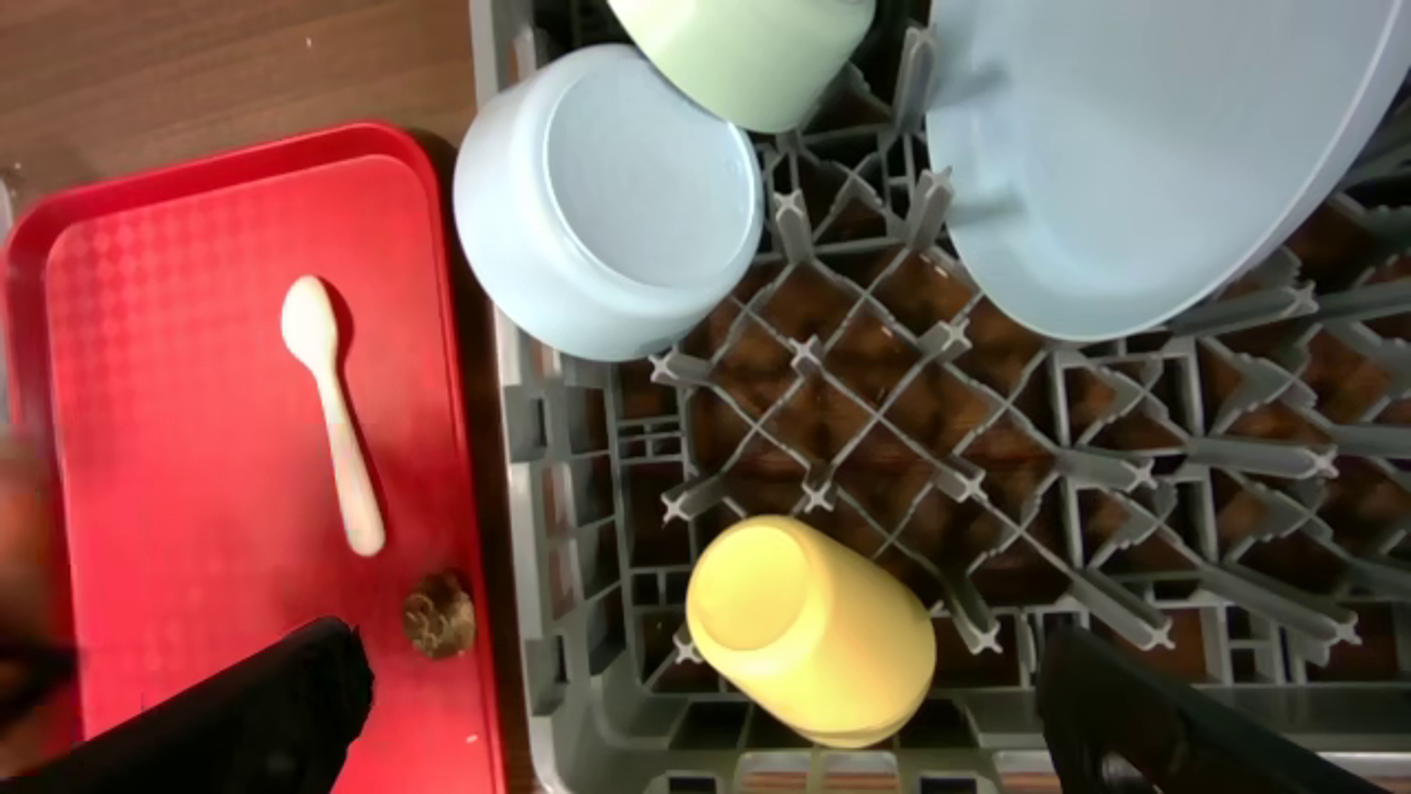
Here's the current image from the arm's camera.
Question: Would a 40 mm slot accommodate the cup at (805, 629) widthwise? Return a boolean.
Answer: False

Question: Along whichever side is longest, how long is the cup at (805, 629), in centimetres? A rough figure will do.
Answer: 10 cm.

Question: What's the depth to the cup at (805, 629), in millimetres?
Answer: 230 mm.

